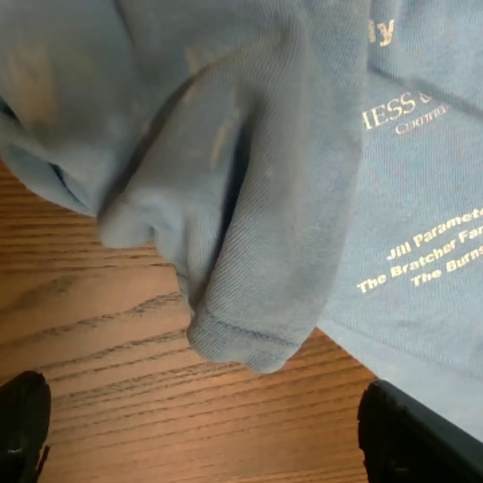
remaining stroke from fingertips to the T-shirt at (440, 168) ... 8.0cm
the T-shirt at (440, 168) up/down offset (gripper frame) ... 2.8cm up
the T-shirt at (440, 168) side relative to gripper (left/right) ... right
